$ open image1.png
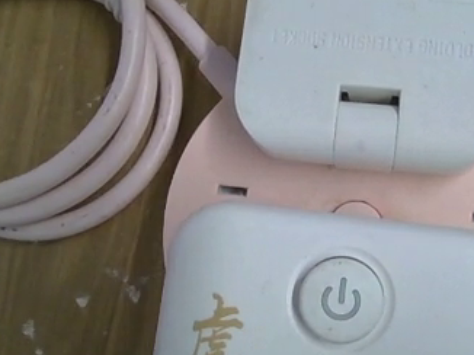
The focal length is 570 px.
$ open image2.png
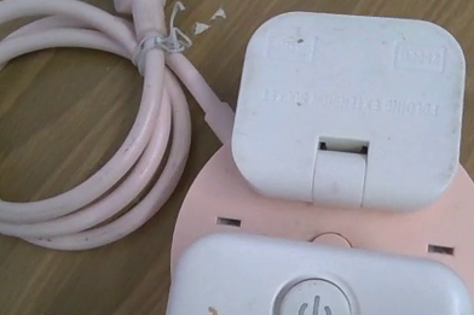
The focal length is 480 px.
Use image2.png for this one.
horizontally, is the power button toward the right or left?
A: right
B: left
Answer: A: right
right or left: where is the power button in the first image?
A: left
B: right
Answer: B: right
